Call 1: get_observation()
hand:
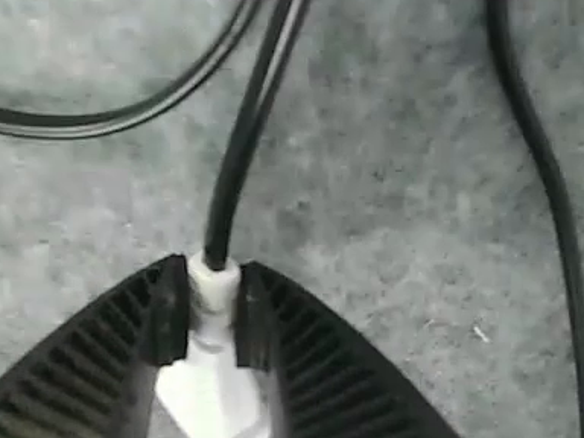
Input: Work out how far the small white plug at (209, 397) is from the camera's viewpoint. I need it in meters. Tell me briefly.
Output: Close to 0.138 m.
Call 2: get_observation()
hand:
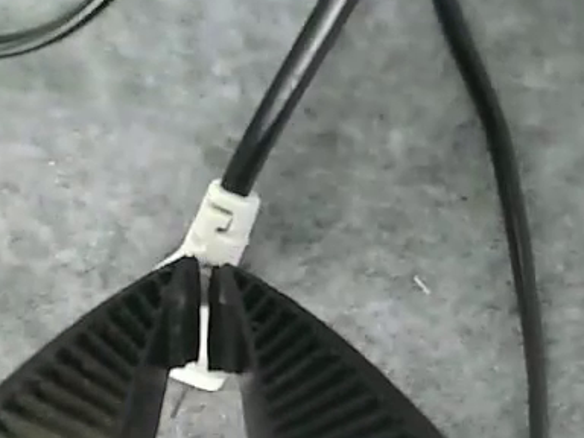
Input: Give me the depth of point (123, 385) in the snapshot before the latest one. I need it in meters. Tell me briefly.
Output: Its depth is about 0.095 m.
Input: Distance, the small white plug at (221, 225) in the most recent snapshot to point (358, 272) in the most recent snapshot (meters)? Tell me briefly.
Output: It's about 0.030 m.
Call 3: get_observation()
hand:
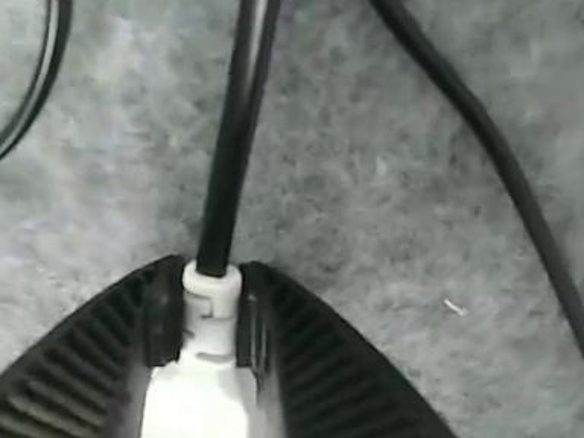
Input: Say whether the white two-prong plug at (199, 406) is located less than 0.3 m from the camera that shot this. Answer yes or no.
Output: Yes.
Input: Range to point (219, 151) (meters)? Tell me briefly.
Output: The camera is 0.103 m from point (219, 151).
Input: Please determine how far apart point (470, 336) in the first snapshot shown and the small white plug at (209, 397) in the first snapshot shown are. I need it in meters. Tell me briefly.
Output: Around 0.055 m.
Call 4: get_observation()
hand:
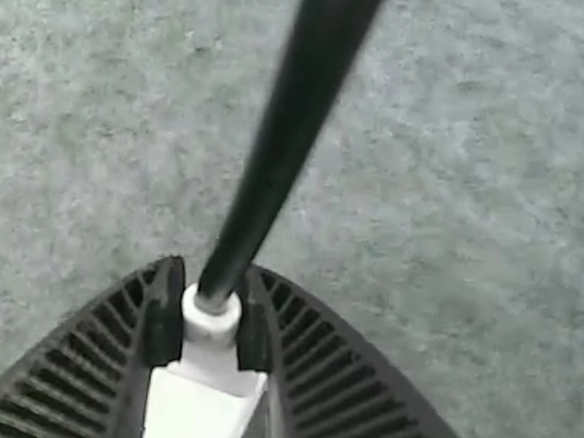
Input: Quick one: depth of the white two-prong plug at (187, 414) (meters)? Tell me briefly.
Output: Somewhere near 0.153 m.
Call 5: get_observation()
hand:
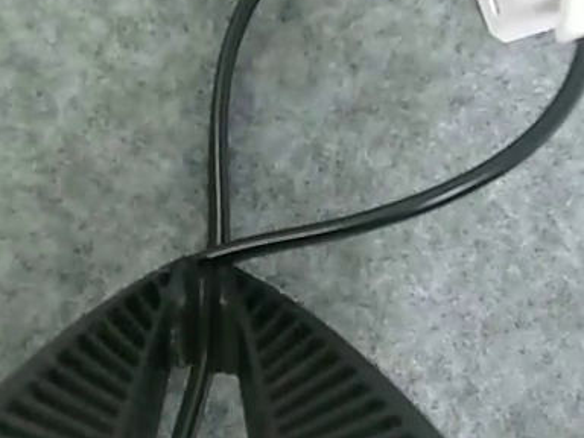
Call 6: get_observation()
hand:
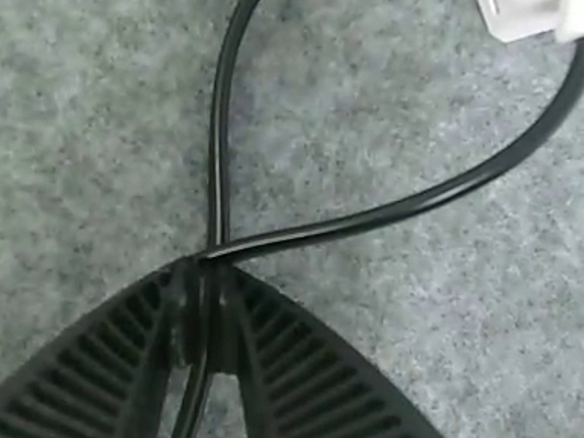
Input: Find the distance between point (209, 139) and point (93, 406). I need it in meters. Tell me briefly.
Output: Around 0.060 m, point to point.
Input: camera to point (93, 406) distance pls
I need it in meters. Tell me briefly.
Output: I'd estimate 0.092 m.
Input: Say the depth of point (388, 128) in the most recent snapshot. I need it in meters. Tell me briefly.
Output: Its depth is about 0.145 m.
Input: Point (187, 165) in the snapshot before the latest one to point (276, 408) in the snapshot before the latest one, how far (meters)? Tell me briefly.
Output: ~0.058 m
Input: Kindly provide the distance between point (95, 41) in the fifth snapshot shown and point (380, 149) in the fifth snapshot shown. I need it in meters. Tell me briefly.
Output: About 0.062 m.
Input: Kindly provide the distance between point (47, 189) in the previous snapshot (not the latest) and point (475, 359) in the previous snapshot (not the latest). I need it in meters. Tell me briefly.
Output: Looks like 0.094 m.
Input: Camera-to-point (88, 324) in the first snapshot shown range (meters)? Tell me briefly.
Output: About 0.106 m from the camera.
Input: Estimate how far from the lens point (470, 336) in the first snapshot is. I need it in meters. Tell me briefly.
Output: 0.146 m or so.
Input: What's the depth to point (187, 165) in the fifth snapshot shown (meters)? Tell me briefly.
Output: Estimated at 0.136 m.
